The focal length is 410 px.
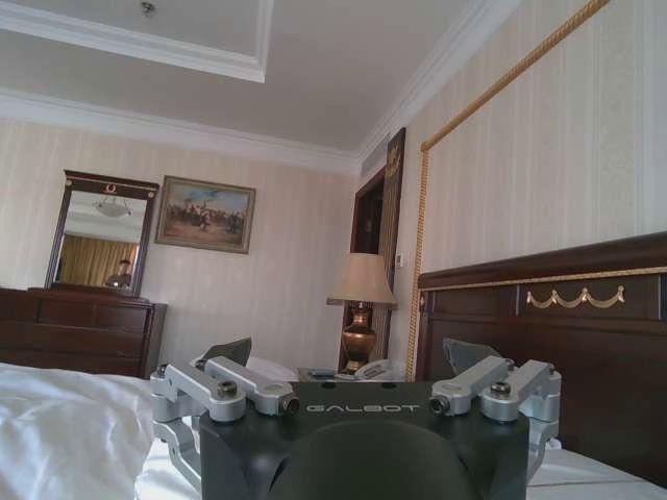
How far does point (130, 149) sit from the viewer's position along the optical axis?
3.524 m

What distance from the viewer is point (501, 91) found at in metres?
1.695

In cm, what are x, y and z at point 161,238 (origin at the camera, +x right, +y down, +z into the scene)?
(-143.0, -12.6, 348.1)

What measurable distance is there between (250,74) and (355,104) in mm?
785

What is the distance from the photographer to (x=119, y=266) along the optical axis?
11.024 feet

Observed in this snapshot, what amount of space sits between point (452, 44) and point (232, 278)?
2.452 meters

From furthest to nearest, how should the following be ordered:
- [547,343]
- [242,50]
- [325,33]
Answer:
1. [242,50]
2. [325,33]
3. [547,343]

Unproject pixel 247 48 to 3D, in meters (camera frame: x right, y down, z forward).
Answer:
(-0.534, -1.351, 2.682)

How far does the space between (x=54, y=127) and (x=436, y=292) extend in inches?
134.57

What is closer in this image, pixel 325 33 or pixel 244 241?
pixel 325 33

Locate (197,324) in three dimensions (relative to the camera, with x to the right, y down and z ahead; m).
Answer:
(-1.111, 0.610, 3.461)

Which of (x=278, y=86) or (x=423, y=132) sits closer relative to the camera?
(x=423, y=132)

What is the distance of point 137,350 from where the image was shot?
292.6 cm

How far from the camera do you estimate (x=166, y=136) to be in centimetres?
359.2

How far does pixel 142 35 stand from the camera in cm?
264.1

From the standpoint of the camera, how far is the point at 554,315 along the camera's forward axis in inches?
46.33

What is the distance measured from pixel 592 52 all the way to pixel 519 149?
1.228ft

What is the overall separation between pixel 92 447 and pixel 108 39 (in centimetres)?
270.6

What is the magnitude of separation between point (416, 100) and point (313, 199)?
1451 millimetres

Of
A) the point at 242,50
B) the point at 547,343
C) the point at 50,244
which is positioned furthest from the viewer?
the point at 50,244

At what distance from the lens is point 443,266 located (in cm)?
198.1

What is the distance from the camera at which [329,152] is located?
153.28 inches

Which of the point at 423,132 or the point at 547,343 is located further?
the point at 423,132
